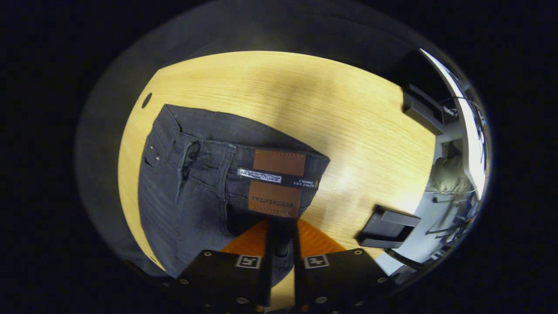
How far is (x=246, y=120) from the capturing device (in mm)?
150

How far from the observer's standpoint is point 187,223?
6.06 inches

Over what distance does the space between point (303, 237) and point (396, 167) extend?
13.6cm

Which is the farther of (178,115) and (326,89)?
(178,115)

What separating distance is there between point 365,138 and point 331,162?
0.168 feet

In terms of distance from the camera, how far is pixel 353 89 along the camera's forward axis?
0.14 meters

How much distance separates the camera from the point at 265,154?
0.12 meters

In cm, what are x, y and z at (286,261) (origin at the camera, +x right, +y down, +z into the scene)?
(0.8, 13.1, 12.0)

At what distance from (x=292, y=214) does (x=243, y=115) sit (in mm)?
136

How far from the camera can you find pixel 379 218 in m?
0.12

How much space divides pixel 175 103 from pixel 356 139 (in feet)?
0.98

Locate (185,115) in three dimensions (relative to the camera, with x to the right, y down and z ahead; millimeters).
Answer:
(-148, -80, 172)

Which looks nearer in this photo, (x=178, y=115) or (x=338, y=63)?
(x=338, y=63)

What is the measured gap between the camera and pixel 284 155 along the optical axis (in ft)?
0.38

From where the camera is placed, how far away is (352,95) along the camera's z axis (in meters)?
0.14

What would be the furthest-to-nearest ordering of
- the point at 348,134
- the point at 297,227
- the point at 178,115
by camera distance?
the point at 178,115 → the point at 348,134 → the point at 297,227

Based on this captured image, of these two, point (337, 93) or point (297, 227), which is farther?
point (337, 93)

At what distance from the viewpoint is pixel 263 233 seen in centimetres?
10.2

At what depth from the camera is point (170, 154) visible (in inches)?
6.70

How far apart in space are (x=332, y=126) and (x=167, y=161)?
24.6cm

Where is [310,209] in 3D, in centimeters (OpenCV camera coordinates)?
(3.3, 6.1, 14.1)

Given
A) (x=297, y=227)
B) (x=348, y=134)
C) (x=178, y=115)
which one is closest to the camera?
(x=297, y=227)

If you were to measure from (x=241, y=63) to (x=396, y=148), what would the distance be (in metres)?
0.26
